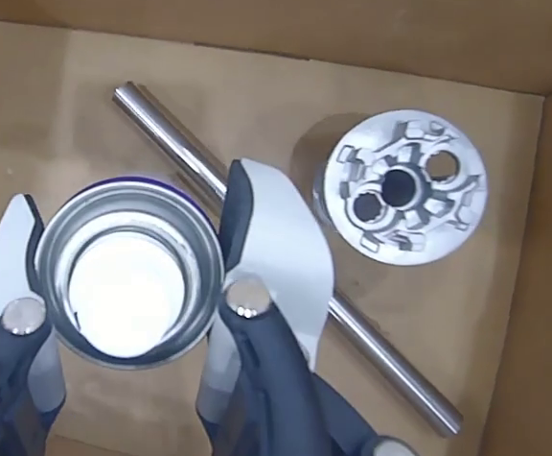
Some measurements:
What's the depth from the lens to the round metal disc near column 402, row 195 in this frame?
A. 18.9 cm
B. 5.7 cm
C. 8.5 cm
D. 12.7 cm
A. 18.9 cm
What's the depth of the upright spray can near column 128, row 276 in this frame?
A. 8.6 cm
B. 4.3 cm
A. 8.6 cm
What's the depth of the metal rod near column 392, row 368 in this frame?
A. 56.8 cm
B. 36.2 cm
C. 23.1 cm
C. 23.1 cm
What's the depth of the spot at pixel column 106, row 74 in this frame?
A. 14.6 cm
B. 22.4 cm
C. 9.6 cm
B. 22.4 cm
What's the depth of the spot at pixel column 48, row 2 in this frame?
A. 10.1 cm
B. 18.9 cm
B. 18.9 cm
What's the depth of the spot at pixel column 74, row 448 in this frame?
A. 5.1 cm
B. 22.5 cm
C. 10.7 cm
B. 22.5 cm
